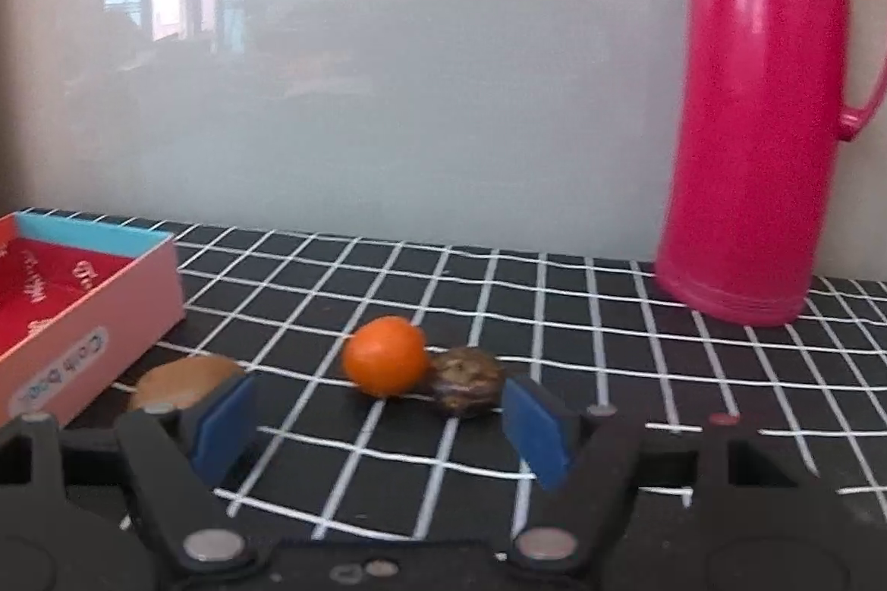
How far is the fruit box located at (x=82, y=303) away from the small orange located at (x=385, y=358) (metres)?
0.159 metres
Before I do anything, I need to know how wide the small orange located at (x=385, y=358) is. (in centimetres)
4.3 centimetres
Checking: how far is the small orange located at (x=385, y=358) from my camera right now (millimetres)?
277 millimetres
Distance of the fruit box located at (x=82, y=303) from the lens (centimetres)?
26.2 centimetres
